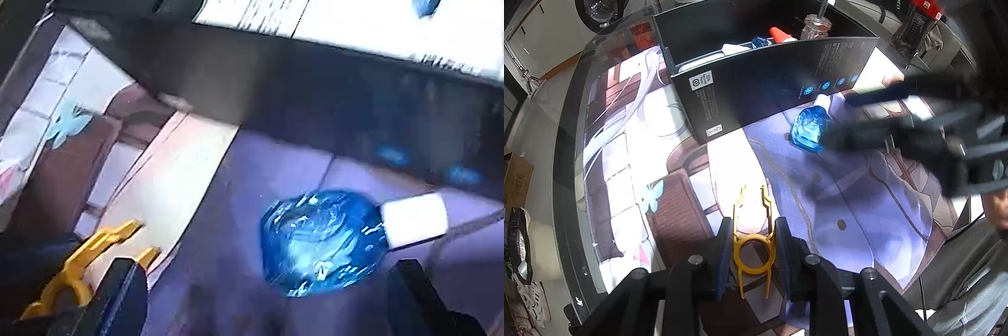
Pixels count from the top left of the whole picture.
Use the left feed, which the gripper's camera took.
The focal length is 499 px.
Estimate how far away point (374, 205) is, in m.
0.148
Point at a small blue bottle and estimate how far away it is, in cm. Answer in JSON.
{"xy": [324, 246], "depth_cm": 14.2}
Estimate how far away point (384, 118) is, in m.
0.117
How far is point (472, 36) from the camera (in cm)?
12.5
